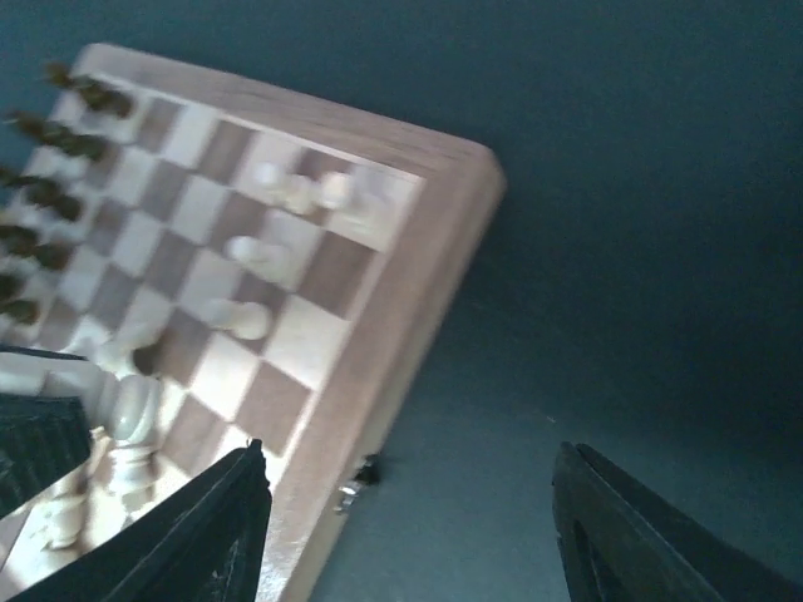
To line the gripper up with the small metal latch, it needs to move 16 millimeters left.
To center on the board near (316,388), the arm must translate left.
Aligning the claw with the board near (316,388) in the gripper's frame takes 36 millimeters left and 44 millimeters down.
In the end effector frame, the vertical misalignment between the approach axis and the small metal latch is 76 millimeters down.
